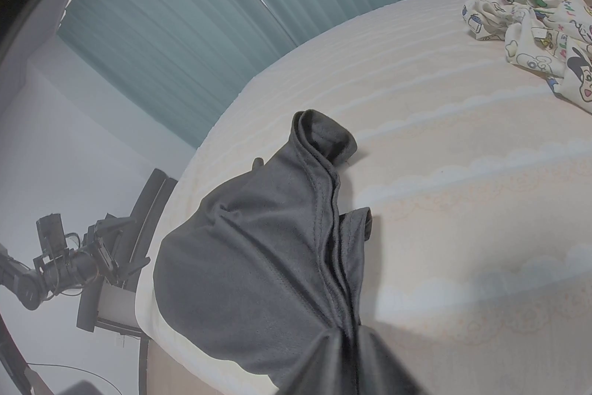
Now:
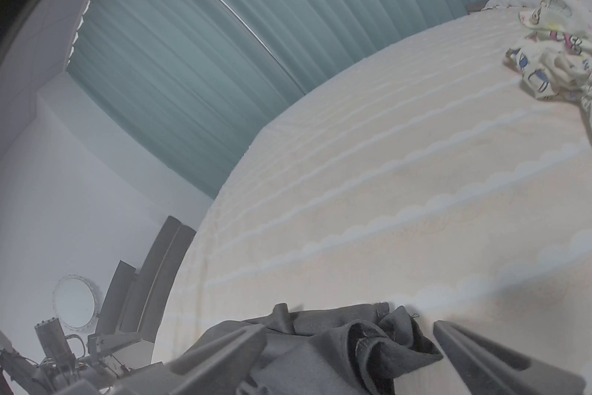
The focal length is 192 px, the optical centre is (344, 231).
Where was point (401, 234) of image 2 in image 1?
[348, 111]
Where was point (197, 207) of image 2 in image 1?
[184, 159]
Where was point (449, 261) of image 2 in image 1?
[375, 118]
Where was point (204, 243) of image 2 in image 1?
[194, 169]
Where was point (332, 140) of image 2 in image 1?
[314, 73]
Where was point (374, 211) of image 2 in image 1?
[334, 105]
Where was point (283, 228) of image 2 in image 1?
[266, 132]
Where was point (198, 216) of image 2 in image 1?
[184, 168]
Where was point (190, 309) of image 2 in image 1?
[179, 219]
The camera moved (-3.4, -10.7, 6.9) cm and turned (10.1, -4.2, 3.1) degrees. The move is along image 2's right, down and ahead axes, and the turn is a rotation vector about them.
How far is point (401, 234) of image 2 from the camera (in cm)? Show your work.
Match in image 1: (348, 111)
Lens distortion: too large to triangulate
Estimated depth ≈ 15.9 cm
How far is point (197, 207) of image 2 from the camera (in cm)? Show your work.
Match in image 1: (184, 159)
Lens distortion: too large to triangulate
Estimated depth ≈ 182.5 cm
